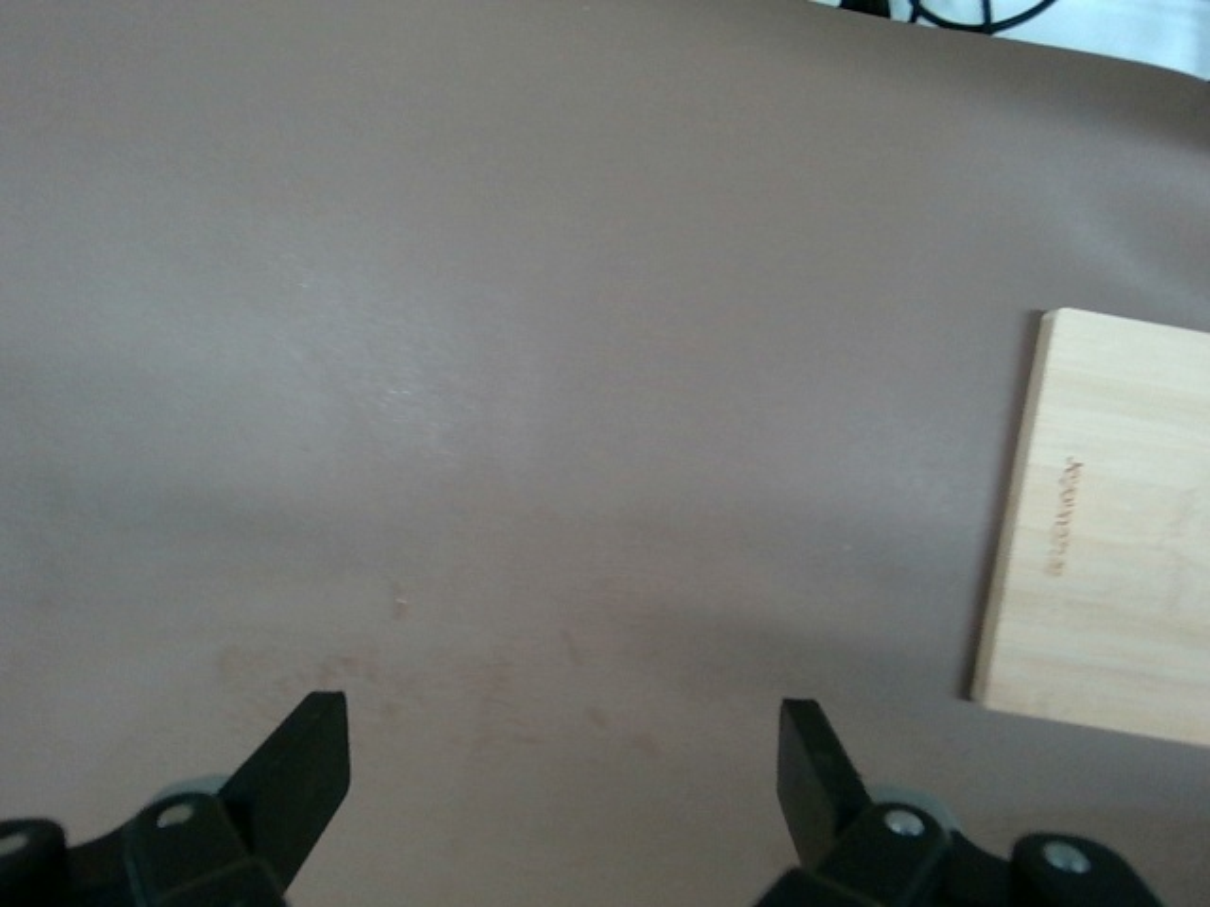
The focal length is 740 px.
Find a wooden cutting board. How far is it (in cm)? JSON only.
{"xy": [1093, 641], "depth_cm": 43.2}
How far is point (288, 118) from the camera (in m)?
0.429
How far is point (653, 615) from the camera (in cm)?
43.9
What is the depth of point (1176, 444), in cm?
43.0
